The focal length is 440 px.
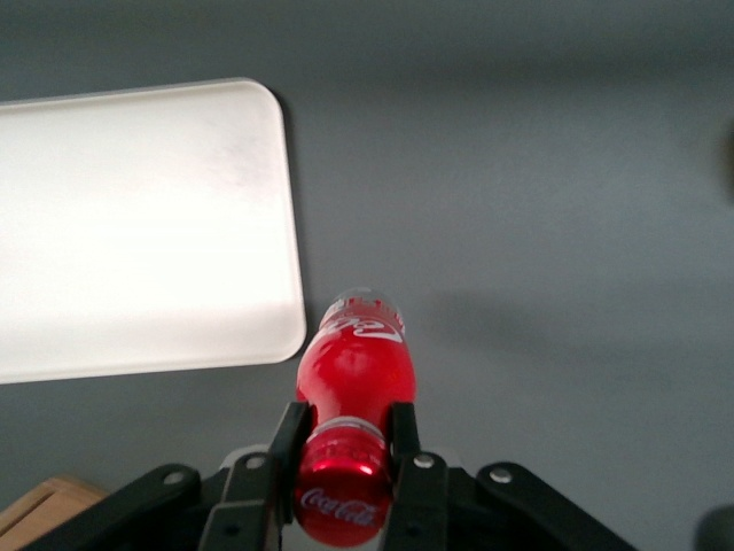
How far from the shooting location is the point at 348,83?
415mm

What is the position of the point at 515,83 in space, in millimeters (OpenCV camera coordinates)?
(135, -182, 413)

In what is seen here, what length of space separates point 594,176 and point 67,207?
517mm

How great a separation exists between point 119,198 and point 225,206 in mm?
105

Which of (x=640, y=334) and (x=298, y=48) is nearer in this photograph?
(x=298, y=48)

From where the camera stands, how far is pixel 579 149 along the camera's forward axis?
420mm

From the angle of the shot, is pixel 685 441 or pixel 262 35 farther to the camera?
pixel 685 441

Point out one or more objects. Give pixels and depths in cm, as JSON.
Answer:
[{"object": "red cap", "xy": [341, 493], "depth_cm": 11.7}]

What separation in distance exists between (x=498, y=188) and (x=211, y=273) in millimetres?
294

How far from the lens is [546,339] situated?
0.445 metres

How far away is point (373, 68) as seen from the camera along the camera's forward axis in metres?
0.413

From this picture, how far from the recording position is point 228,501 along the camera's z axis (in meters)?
0.090

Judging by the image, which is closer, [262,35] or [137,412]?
[262,35]

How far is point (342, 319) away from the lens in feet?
0.648

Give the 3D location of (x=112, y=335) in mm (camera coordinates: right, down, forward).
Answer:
(-266, 61, 451)

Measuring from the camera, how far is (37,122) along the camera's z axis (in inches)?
16.64

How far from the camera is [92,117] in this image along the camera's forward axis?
0.422m

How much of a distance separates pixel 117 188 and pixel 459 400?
0.402 m
